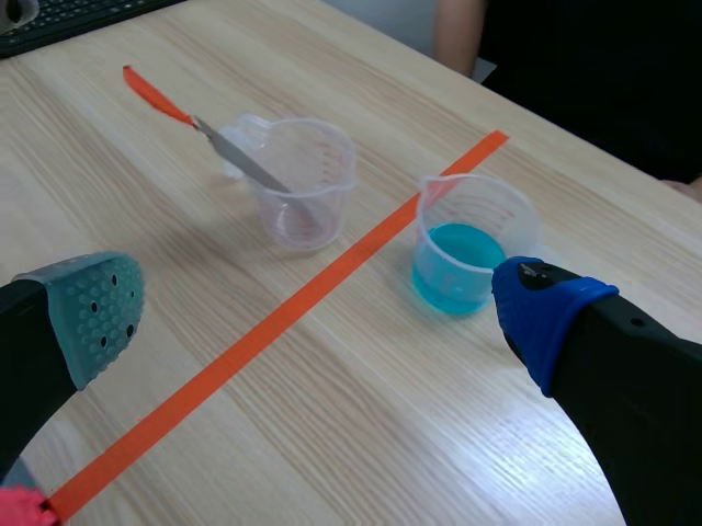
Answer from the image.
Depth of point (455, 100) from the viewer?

Roughly 21.2 inches

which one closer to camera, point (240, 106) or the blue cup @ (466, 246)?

The blue cup @ (466, 246)

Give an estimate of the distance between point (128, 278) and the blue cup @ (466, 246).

Roughly 12.2 inches

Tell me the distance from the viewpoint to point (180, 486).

Roughly 11.1 inches

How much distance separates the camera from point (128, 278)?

Roughly 4.1 inches

